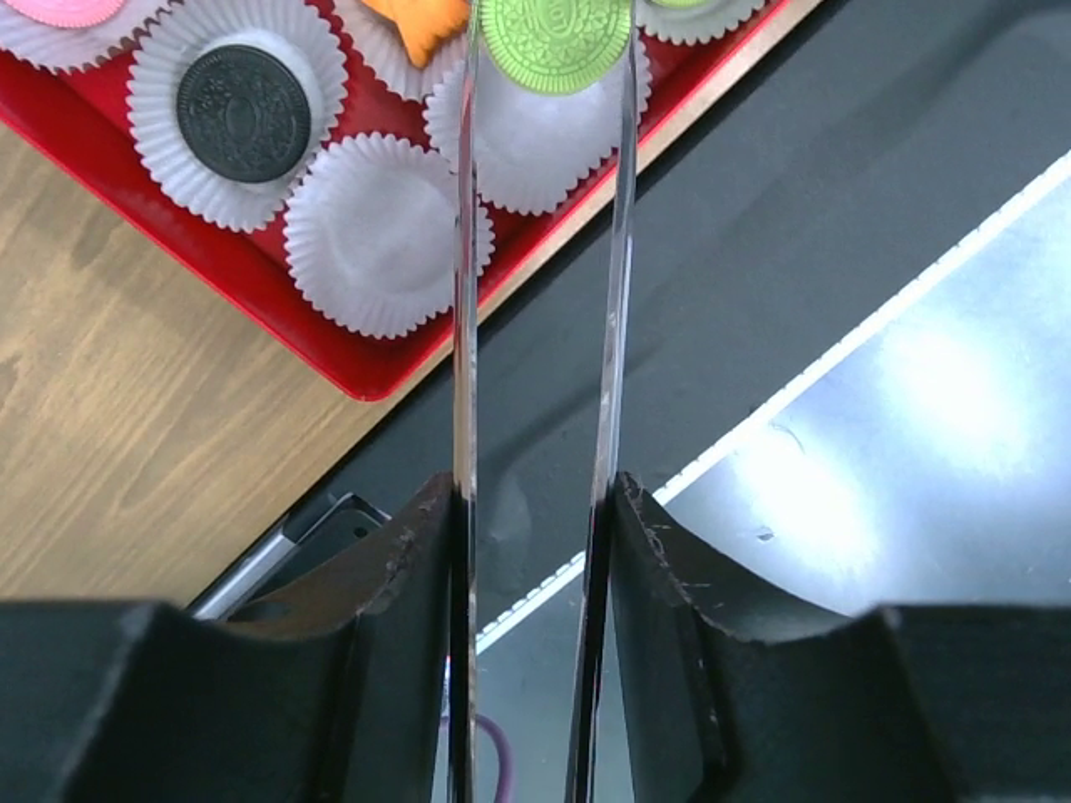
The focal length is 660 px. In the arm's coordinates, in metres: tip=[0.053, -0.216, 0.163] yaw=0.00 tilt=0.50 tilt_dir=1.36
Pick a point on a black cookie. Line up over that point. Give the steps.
Black cookie: at (245, 111)
Where the gripper would land: (497, 313)
Gap right in the picture ~ -0.090 m
Gap up in the picture ~ 0.082 m
Picture right, in the arm's axes = (cos(yaw), sin(yaw)) = (cos(0.00), sin(0.00)) = (1.000, 0.000)
Picture up, in the arm's axes = (-sin(yaw), cos(yaw)) = (0.000, 1.000)
Move = gap right * picture right + gap up * picture up = -0.090 * (1.000, 0.000) + 0.082 * (0.000, 1.000) = (-0.090, 0.082) m
Goal = tip + move = (0.053, -0.216) + (-0.090, 0.082) = (-0.037, -0.134) m
Length of the move = sqrt((-0.090)**2 + 0.082**2) = 0.122 m
Lined up already (within 0.02 m)? 0.122 >= 0.02, so no
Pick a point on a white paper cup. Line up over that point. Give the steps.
White paper cup: at (536, 143)
Where the gripper would land: (497, 313)
Gap right in the picture ~ 0.016 m
Gap up in the picture ~ 0.071 m
Picture right, in the arm's axes = (cos(yaw), sin(yaw)) = (cos(0.00), sin(0.00)) = (1.000, 0.000)
Picture up, in the arm's axes = (-sin(yaw), cos(yaw)) = (0.000, 1.000)
Move = gap right * picture right + gap up * picture up = 0.016 * (1.000, 0.000) + 0.071 * (0.000, 1.000) = (0.016, 0.071) m
Goal = tip + move = (0.053, -0.216) + (0.016, 0.071) = (0.069, -0.145) m
Length of the move = sqrt(0.016**2 + 0.071**2) = 0.073 m
Lined up already (within 0.02 m)? 0.073 >= 0.02, so no
